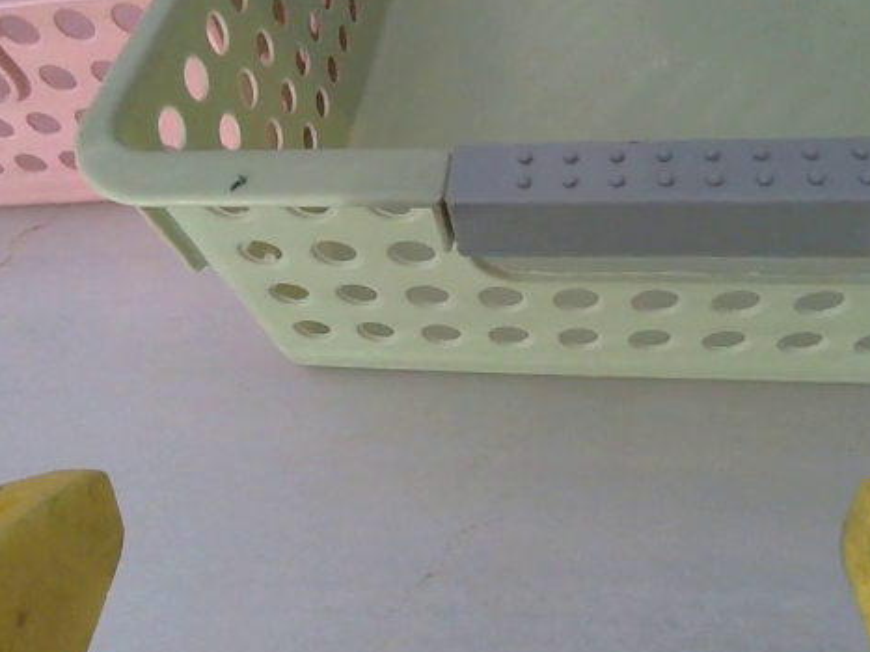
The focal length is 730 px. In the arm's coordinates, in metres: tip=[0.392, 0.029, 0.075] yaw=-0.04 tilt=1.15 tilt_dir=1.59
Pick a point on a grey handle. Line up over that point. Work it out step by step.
Grey handle: pixel (753, 192)
Spot straight below the gripper: (520, 620)
Offset right in the image ~ 0.039 m
Offset up in the image ~ 0.034 m
Image right, in the arm's axes = (cos(yaw), sin(yaw)) = (cos(-0.04), sin(-0.04)) = (0.999, -0.040)
Image up, in the arm's axes = (-sin(yaw), cos(yaw)) = (0.040, 0.999)
Move = offset right * image right + offset up * image up = 0.039 * (0.999, -0.040) + 0.034 * (0.040, 0.999) = (0.040, 0.032) m
Target = tip + move = (0.392, 0.029) + (0.040, 0.032) = (0.432, 0.061) m
Length of the move = sqrt(0.040**2 + 0.032**2) = 0.051 m
Already lined up (within 0.02 m)? 0.051 >= 0.02, so no
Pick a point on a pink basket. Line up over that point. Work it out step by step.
Pink basket: pixel (45, 81)
Spot straight below the gripper: (520, 620)
Offset right in the image ~ -0.113 m
Offset up in the image ~ 0.115 m
Image right, in the arm's axes = (cos(yaw), sin(yaw)) = (cos(-0.04), sin(-0.04)) = (0.999, -0.040)
Image up, in the arm's axes = (-sin(yaw), cos(yaw)) = (0.040, 0.999)
Move = offset right * image right + offset up * image up = -0.113 * (0.999, -0.040) + 0.115 * (0.040, 0.999) = (-0.108, 0.119) m
Target = tip + move = (0.392, 0.029) + (-0.108, 0.119) = (0.284, 0.148) m
Length of the move = sqrt((-0.108)**2 + 0.119**2) = 0.161 m
Already lined up (within 0.02 m)? 0.161 >= 0.02, so no
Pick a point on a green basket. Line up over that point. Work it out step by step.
Green basket: pixel (623, 6)
Spot straight below the gripper: (520, 620)
Offset right in the image ~ 0.042 m
Offset up in the image ~ 0.187 m
Image right, in the arm's axes = (cos(yaw), sin(yaw)) = (cos(-0.04), sin(-0.04)) = (0.999, -0.040)
Image up, in the arm's axes = (-sin(yaw), cos(yaw)) = (0.040, 0.999)
Move = offset right * image right + offset up * image up = 0.042 * (0.999, -0.040) + 0.187 * (0.040, 0.999) = (0.049, 0.185) m
Target = tip + move = (0.392, 0.029) + (0.049, 0.185) = (0.441, 0.214) m
Length of the move = sqrt(0.049**2 + 0.185**2) = 0.191 m
Already lined up (within 0.02 m)? 0.191 >= 0.02, so no
